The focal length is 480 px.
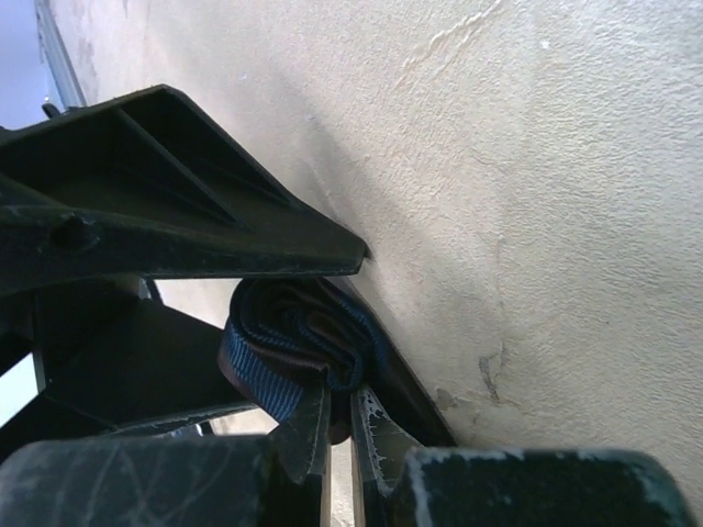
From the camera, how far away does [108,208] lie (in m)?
0.121

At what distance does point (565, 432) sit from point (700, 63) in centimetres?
7.6

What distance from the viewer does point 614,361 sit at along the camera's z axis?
93 mm

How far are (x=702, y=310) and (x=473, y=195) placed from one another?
5.2 cm

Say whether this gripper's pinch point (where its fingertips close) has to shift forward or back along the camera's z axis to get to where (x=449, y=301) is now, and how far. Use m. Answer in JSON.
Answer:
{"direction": "back", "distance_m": 0.018}

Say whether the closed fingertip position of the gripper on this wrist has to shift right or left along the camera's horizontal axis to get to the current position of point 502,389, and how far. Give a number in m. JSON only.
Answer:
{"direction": "right", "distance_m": 0.040}

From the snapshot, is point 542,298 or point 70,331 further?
point 70,331

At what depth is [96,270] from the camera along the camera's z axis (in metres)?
0.108

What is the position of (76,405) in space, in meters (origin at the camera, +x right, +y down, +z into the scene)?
(-0.090, 0.047, 0.154)

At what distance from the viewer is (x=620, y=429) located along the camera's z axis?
9.5cm

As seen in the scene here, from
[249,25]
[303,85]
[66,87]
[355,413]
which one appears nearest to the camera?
[355,413]

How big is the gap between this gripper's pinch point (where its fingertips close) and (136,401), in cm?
7.3

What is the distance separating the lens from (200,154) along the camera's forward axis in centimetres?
14.9

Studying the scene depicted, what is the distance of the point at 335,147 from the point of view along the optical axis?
0.157m

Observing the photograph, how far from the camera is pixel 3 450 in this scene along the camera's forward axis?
0.453 ft

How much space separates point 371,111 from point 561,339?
8.1 centimetres

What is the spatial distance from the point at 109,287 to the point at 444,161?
0.426 ft

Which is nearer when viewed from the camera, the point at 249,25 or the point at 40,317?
the point at 40,317

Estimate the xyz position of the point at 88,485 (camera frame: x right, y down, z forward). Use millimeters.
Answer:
(-17, 15, 31)

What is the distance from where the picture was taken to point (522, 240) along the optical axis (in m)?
0.106

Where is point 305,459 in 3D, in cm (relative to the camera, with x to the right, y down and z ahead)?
(-0.8, 3.3, 8.0)

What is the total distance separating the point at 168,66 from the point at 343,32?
0.175 meters

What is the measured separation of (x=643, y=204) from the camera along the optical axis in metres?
0.084

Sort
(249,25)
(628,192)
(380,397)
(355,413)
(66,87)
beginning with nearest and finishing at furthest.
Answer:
(628,192), (355,413), (380,397), (249,25), (66,87)

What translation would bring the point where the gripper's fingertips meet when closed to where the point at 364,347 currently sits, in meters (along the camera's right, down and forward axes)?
(0.006, -0.012, 0.001)

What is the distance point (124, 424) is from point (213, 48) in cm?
16.6

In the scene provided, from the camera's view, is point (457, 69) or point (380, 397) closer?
point (457, 69)
